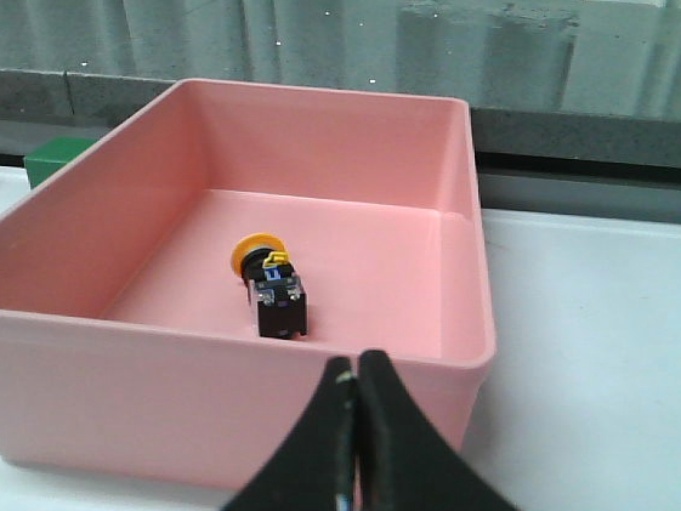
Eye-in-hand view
[INFO] depth to the spot at pixel (408,409): 9 centimetres
[INFO] how much farther the spot at pixel (68,208) is than the spot at pixel (402,389): 25 centimetres
[INFO] camera range to the spot at pixel (77,374): 25 centimetres
[INFO] the spot at pixel (199,344) distance from lens: 23 centimetres
[INFO] spatial distance the spot at pixel (77,374) to the spot at pixel (336,477): 21 centimetres
[INFO] depth at the spot at pixel (245,176): 54 centimetres
[INFO] estimated 3D distance, the spot at pixel (68,208) to the spot at pixel (402,389): 30 centimetres
